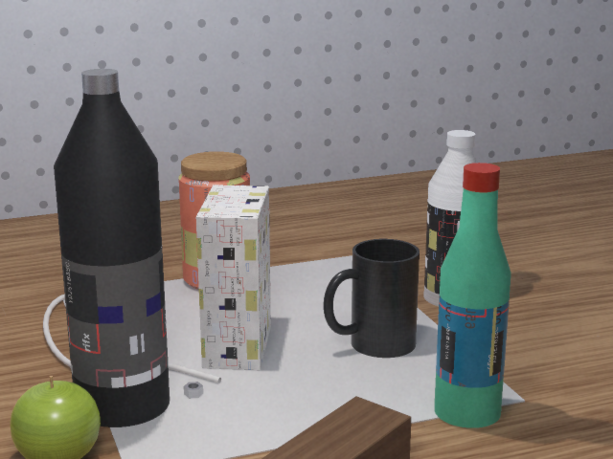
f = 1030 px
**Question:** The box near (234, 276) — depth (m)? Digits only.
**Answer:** 0.986

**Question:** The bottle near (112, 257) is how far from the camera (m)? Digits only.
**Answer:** 0.862

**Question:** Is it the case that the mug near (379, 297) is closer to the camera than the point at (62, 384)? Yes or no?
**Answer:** No

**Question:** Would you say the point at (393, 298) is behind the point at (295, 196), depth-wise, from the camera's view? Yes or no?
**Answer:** No

